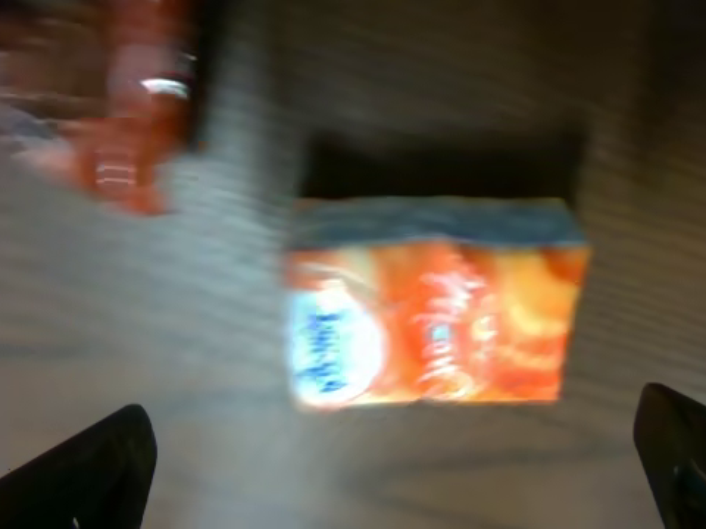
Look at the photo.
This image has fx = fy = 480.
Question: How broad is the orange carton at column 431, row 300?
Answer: about 6.5 cm

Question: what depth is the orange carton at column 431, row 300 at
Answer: about 10.6 cm

